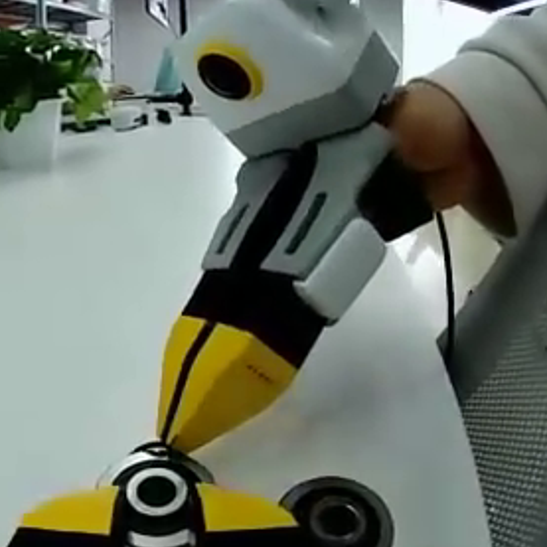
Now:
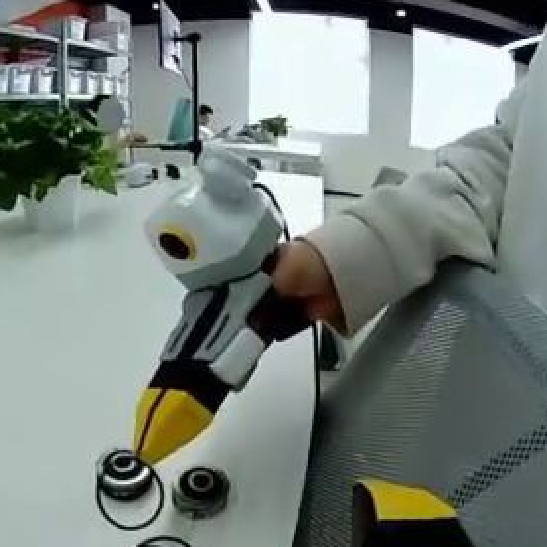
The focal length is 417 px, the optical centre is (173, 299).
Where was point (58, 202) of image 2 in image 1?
[33, 133]
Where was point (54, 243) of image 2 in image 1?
[29, 180]
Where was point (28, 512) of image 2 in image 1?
out of view
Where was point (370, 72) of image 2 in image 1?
hidden
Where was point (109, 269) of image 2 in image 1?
[97, 196]
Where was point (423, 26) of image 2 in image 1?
out of view
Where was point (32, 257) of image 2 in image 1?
[0, 192]
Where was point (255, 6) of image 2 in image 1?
out of view
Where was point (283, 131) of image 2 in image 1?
hidden
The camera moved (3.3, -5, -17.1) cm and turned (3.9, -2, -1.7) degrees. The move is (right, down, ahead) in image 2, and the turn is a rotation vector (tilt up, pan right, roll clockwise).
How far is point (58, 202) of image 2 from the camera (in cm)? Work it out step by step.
Same point in image 1: (33, 133)
Lens distortion: too large to triangulate
Depth by eye ≈ 90.8 cm
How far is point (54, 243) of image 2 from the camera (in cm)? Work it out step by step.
Same point in image 1: (29, 180)
Lens distortion: too large to triangulate
Depth by eye ≈ 85.2 cm
